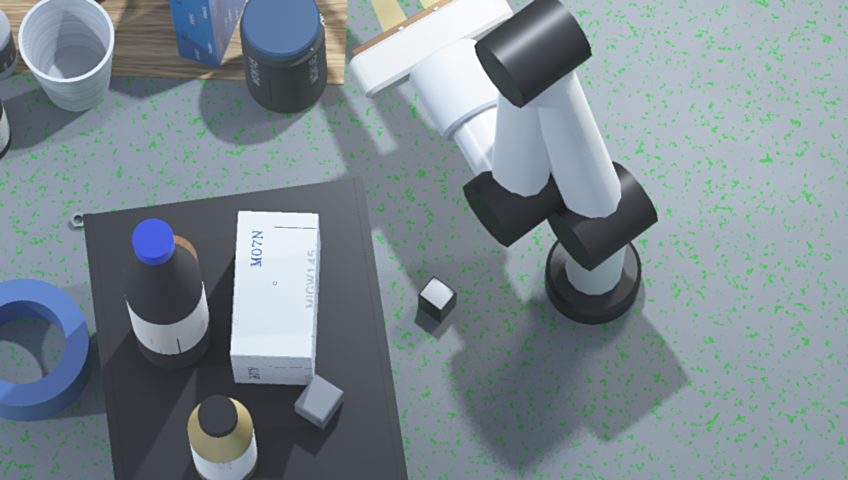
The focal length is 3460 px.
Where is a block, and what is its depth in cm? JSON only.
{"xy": [319, 401], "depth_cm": 271.3}
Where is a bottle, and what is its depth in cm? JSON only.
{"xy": [166, 298], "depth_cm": 259.9}
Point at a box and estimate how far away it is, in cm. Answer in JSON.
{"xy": [275, 298], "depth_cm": 268.7}
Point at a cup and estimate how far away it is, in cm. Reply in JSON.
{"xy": [69, 51], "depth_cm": 311.8}
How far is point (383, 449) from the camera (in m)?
2.72
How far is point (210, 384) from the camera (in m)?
2.74
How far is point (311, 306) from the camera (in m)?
2.69
